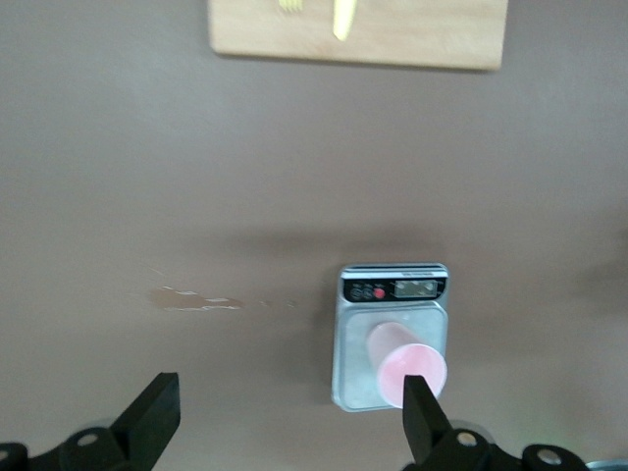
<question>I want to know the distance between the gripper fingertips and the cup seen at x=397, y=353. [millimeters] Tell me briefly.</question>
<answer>Something like 262 millimetres.</answer>
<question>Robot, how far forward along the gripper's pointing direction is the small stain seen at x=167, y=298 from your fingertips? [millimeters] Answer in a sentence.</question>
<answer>That'd be 296 millimetres.</answer>
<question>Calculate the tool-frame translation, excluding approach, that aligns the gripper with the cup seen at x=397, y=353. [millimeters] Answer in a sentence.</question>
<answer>The sideways and vertical offset from the gripper's axis to the cup seen at x=397, y=353 is 95 millimetres to the right and 79 millimetres down.</answer>
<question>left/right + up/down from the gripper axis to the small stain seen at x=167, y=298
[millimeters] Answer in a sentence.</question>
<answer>It's 173 millimetres to the left and 36 millimetres down in the gripper's frame.</answer>
